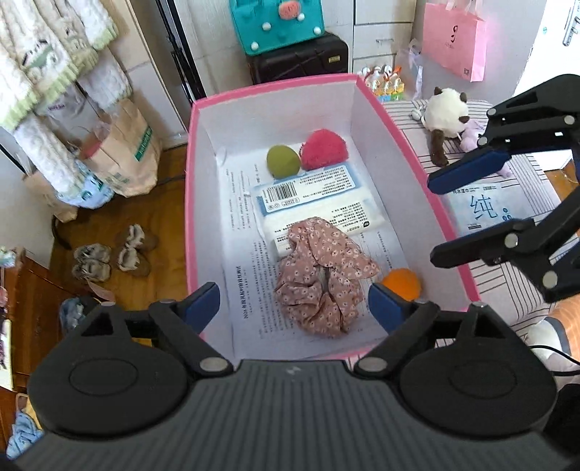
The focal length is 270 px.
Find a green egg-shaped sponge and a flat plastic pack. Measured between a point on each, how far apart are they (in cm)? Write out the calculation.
Green egg-shaped sponge: pixel (283, 161), depth ≈ 32.8 cm
Flat plastic pack: pixel (315, 195), depth ≈ 31.0 cm
Gap across the image ≈ 5.8 cm
Depth gap = 32.8 - 31.0 = 1.8 cm
Straight-line distance = √(gap across the image² + depth gap²) = √(5.8² + 1.8²) = 6.1 cm
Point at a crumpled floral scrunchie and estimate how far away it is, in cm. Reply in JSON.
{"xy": [321, 279], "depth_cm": 26.0}
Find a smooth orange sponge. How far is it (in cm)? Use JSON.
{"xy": [402, 283], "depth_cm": 25.0}
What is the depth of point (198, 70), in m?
0.912
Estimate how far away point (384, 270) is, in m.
0.280
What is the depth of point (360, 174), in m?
0.339
